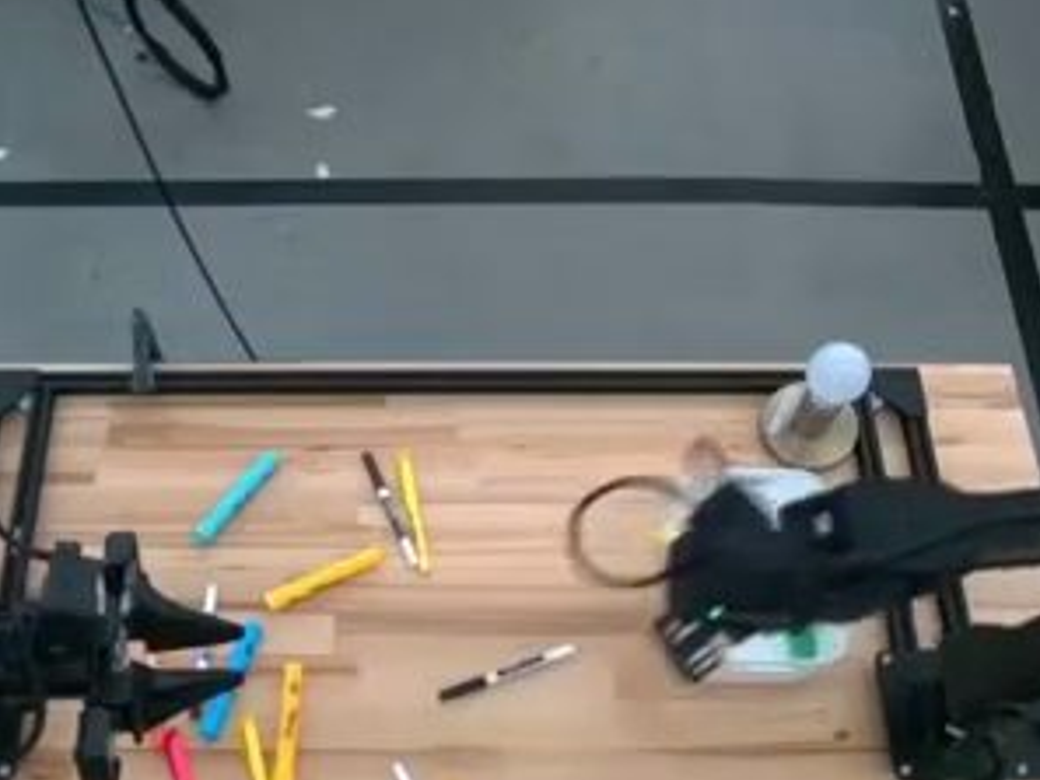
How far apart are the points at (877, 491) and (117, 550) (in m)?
0.490
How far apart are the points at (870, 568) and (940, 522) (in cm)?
5.2
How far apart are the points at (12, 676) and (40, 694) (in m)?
0.022
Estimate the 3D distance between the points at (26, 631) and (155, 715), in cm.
9.7
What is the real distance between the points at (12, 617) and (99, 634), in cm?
5.9
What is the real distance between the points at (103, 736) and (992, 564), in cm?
54.8
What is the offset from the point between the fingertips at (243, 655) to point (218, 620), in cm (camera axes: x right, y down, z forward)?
-1.7, -2.3, 0.6
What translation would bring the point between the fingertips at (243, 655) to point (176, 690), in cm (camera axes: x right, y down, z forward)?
-3.7, 1.9, -3.2
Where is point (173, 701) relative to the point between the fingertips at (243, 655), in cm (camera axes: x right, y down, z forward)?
-4.2, 2.8, -1.9
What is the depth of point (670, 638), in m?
0.827
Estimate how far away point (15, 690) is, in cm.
70.7
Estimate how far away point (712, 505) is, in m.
0.824
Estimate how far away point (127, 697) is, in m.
0.681
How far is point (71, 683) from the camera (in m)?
0.707
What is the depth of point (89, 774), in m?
0.664
